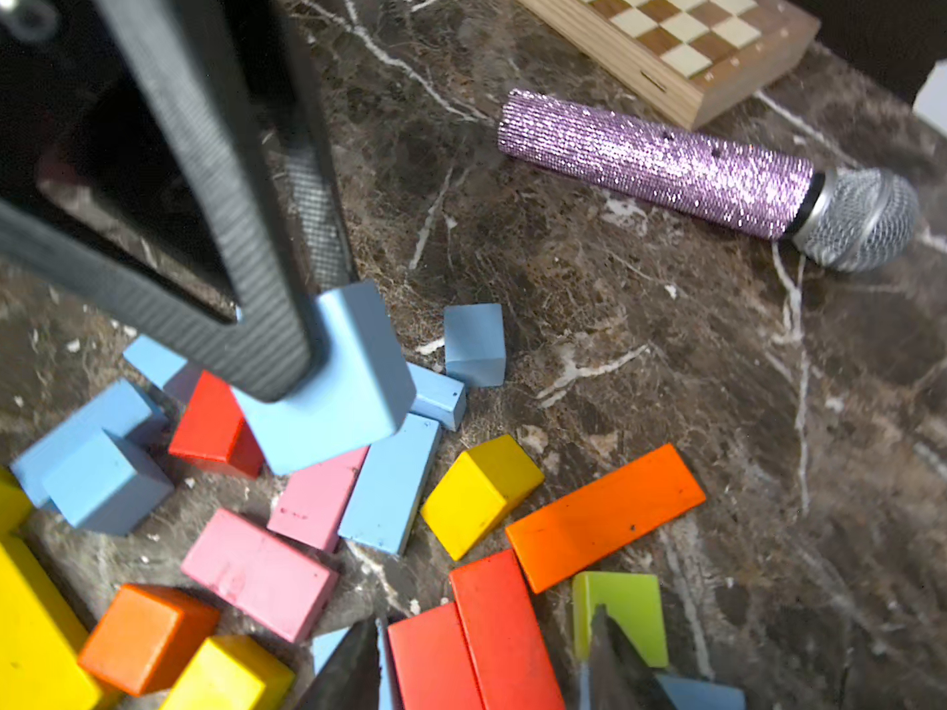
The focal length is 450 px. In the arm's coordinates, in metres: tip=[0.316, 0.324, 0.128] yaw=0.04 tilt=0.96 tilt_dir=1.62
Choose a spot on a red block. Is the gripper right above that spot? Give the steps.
Red block: pixel (518, 686)
Going straight down, the gripper lands at: (481, 643)
Error right in the image ≈ 0.014 m
Error up in the image ≈ -0.014 m
Image right, in the arm's axes = (cos(yaw), sin(yaw)) = (cos(0.04), sin(0.04)) = (0.999, 0.040)
Image up, in the arm's axes = (-sin(yaw), cos(yaw)) = (-0.040, 0.999)
Move = error right * image right + error up * image up = 0.014 * (0.999, 0.040) + (-0.014) * (-0.040, 0.999) = (0.015, -0.013) m
New position = tip + move = (0.316, 0.324) + (0.015, -0.013) = (0.331, 0.311) m
Distance to move = sqrt(0.015^2 + (-0.013)^2) = 0.01985 m
Lined up (within 0.02 m)? 0.01985 < 0.02, so yes
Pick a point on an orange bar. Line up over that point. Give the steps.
Orange bar: pixel (643, 494)
Going straight down, the gripper lands at: (481, 643)
Error right in the image ≈ 0.073 m
Error up in the image ≈ 0.057 m
Image right, in the arm's axes = (cos(yaw), sin(yaw)) = (cos(0.04), sin(0.04)) = (0.999, 0.040)
Image up, in the arm's axes = (-sin(yaw), cos(yaw)) = (-0.040, 0.999)
Move = error right * image right + error up * image up = 0.073 * (0.999, 0.040) + 0.057 * (-0.040, 0.999) = (0.071, 0.060) m
New position = tip + move = (0.316, 0.324) + (0.071, 0.060) = (0.387, 0.384) m
Distance to move = sqrt(0.071^2 + 0.060^2) = 0.093 m
Lined up before moving (within 0.02 m)? 0.093 >= 0.02, so no
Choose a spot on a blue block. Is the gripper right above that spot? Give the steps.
Blue block: pixel (381, 511)
Going straight down, the gripper lands at: (481, 643)
Error right in the image ≈ -0.045 m
Error up in the image ≈ 0.049 m
Image right, in the arm's axes = (cos(yaw), sin(yaw)) = (cos(0.04), sin(0.04)) = (0.999, 0.040)
Image up, in the arm's axes = (-sin(yaw), cos(yaw)) = (-0.040, 0.999)
Move = error right * image right + error up * image up = -0.045 * (0.999, 0.040) + 0.049 * (-0.040, 0.999) = (-0.047, 0.047) m
New position = tip + move = (0.316, 0.324) + (-0.047, 0.047) = (0.269, 0.371) m
Distance to move = sqrt((-0.047)^2 + 0.047^2) = 0.066 m
Lined up (within 0.02 m)? 0.066 >= 0.02, so no
